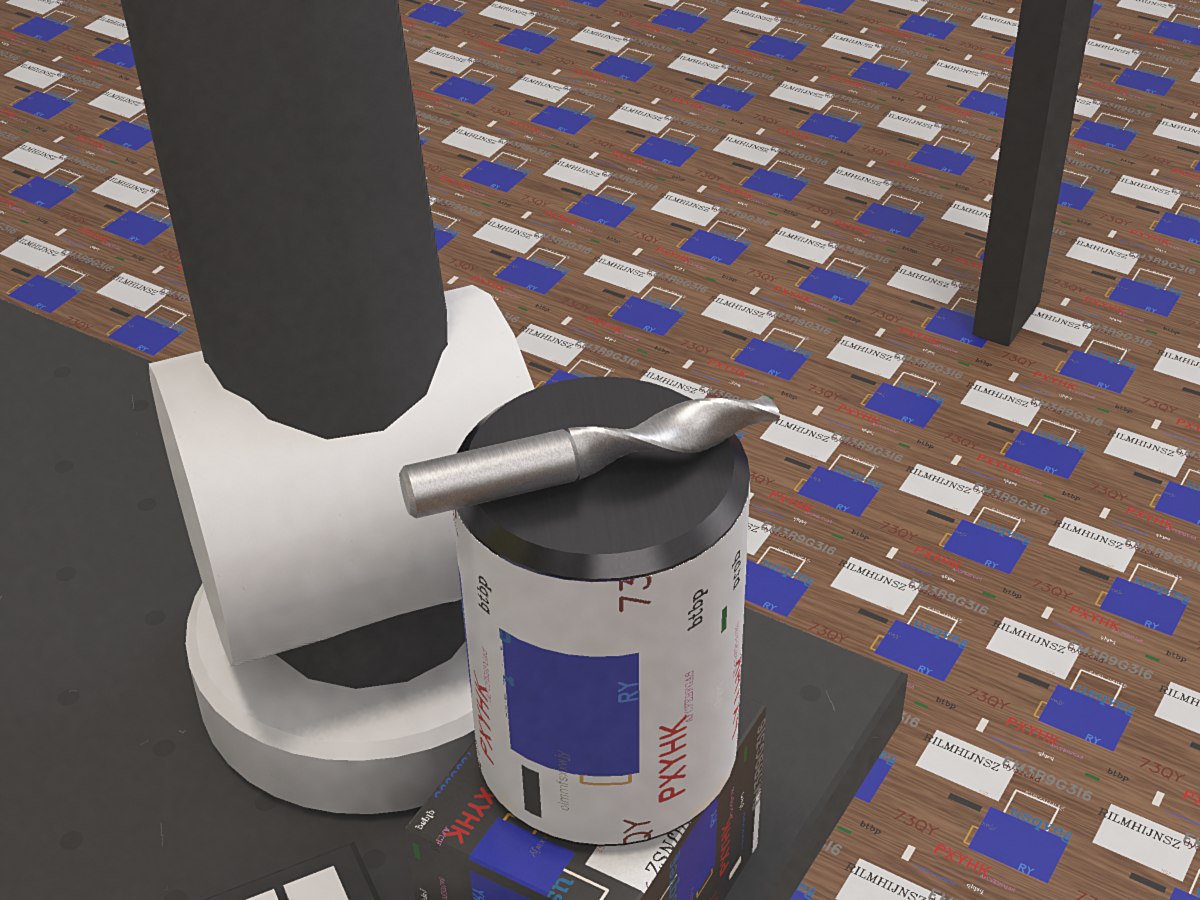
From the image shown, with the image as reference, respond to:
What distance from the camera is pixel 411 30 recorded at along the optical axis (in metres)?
2.505

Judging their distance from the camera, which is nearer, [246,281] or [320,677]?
[246,281]

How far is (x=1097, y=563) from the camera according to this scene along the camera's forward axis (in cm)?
168.5

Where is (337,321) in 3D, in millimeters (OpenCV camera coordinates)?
(-74, -36, 499)

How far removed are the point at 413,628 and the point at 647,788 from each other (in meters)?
0.125

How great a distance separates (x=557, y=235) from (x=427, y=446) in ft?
5.292

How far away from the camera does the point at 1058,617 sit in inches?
64.29

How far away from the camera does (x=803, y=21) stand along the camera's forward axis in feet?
8.215

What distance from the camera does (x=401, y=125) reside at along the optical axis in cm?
49.5

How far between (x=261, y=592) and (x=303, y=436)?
0.153 feet

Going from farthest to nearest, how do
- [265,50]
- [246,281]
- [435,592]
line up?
[435,592], [246,281], [265,50]

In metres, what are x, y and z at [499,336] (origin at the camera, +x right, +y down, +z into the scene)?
(-0.030, -0.034, 0.537)

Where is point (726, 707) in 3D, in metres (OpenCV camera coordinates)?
(0.033, 0.068, 0.471)

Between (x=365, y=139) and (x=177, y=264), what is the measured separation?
5.454 feet

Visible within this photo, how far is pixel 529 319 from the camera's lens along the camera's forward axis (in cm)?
199.0

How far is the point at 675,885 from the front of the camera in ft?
1.634

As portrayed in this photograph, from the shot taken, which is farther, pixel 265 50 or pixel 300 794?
pixel 300 794

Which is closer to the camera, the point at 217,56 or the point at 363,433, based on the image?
the point at 217,56

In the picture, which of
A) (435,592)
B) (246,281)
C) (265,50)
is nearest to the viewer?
(265,50)

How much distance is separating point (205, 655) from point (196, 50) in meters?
0.213

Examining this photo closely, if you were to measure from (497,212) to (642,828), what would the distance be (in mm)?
1727

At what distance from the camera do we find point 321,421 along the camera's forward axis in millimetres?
512

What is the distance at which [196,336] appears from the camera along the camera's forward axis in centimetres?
197.8
